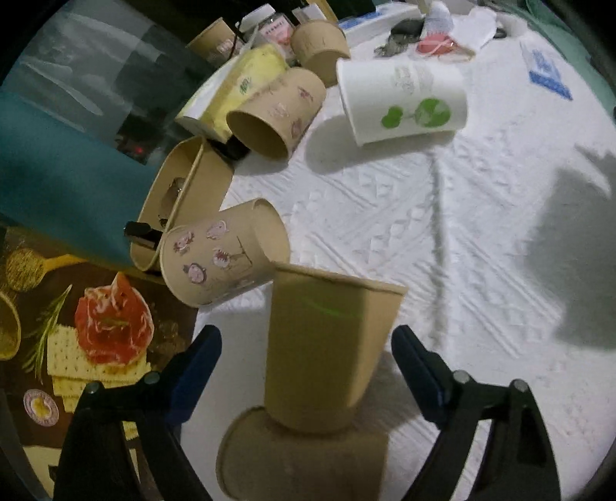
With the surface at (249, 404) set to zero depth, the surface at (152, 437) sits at -13 centimeters.
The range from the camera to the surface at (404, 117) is 12 centimeters.
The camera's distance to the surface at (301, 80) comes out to 17 centimeters.
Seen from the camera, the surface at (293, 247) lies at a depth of 19 centimeters.
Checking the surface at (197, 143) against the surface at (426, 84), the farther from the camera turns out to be the surface at (197, 143).
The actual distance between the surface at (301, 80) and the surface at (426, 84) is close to 12 centimeters.
